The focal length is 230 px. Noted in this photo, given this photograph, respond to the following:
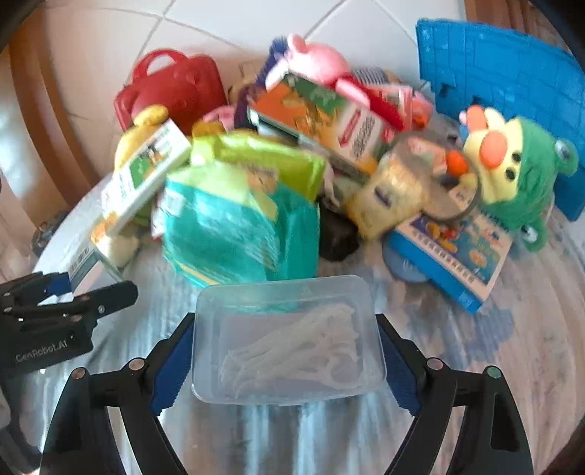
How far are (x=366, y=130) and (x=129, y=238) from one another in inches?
12.08

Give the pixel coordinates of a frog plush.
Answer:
(517,172)

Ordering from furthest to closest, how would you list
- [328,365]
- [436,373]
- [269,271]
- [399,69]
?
[399,69] → [269,271] → [328,365] → [436,373]

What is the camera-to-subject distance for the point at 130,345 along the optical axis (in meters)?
0.166

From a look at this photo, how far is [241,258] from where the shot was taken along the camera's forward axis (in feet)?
0.536

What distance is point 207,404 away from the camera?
12.8cm

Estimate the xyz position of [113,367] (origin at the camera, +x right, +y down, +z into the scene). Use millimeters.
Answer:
(-174, 123, 148)

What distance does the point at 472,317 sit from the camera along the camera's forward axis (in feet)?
0.466

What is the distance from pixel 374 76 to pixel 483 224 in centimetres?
52.7

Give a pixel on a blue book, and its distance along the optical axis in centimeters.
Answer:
(452, 251), 15.9 centimeters

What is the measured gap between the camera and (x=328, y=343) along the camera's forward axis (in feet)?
0.298

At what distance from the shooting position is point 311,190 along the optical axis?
0.559 ft

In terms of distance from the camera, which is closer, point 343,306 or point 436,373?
point 436,373

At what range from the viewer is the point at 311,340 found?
0.302 feet

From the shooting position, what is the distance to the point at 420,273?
173 millimetres

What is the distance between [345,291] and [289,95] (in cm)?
19.4

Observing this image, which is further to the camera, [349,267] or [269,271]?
[349,267]

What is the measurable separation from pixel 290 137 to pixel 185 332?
182 millimetres

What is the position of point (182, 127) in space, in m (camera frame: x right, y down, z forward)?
(-0.274, -0.284, 0.493)

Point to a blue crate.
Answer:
[508,77]
